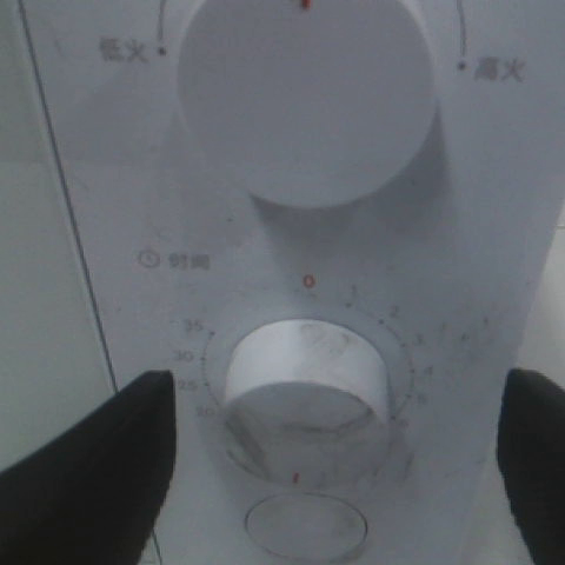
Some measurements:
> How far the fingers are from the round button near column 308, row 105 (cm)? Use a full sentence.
From the end effector fingertips to the round button near column 308, row 105 it is 6.5 centimetres.
